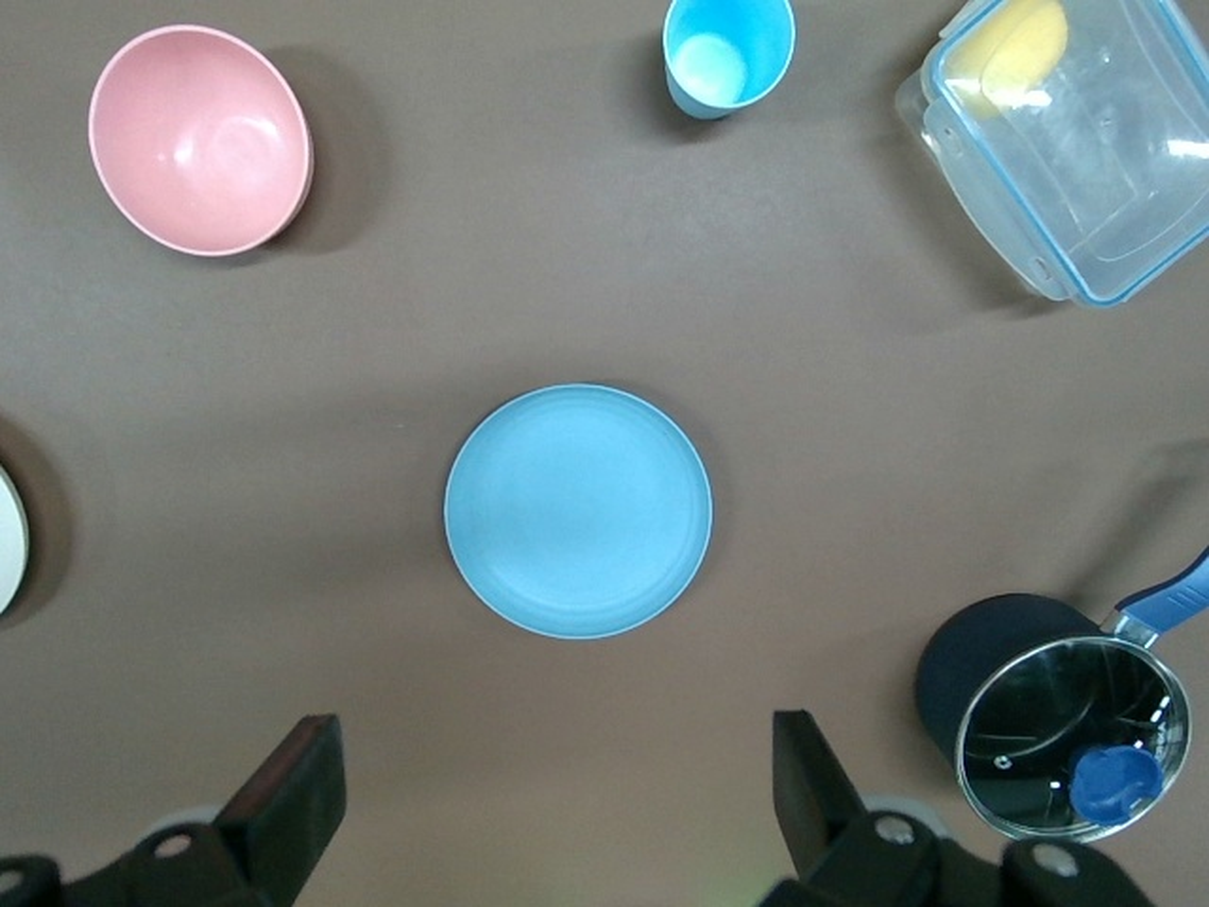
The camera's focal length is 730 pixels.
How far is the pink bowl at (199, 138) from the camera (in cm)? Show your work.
Physical size ~ 14.0 cm
Opposite edges: (120, 207), (281, 73)
Apparent size = sqrt((281 - 120)**2 + (207 - 73)**2) = 209 px
Distance from the camera = focal length * physical size / apparent size = 730 * 14.0 / 209 = 48.9 cm
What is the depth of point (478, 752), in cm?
61.6
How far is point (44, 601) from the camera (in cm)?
58.0
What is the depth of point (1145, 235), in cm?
47.7
